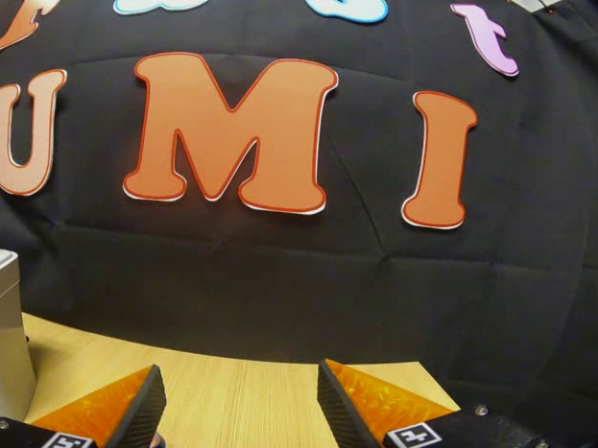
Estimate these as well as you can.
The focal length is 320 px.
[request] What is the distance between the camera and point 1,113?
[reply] 40.9 cm
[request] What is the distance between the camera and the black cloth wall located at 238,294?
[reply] 58.4 cm
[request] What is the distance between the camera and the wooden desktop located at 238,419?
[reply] 43.3 cm
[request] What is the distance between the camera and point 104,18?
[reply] 41.9 cm
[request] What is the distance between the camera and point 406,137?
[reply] 56.2 cm
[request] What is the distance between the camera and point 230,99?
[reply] 49.8 cm
